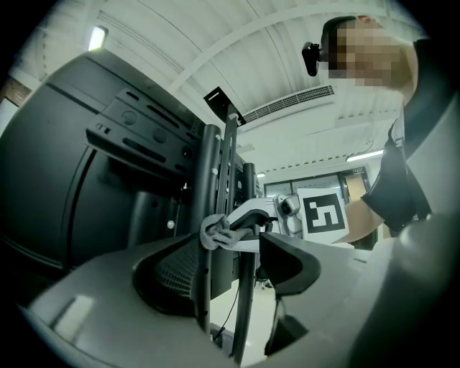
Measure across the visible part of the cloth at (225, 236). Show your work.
Real size ~ 4.9 cm
Edge pixels: (225, 215), (225, 249)
Size in the image = 249 - 215 = 34 px
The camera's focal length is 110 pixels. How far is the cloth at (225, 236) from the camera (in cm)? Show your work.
Depth = focal length * real size / size in the image = 110 * 4.9 / 34 = 15.9 cm
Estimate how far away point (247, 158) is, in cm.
295.6
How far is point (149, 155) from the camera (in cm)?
16.6
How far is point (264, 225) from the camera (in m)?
0.18
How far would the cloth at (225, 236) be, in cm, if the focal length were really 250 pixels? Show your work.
Depth = focal length * real size / size in the image = 250 * 4.9 / 34 = 36.0 cm
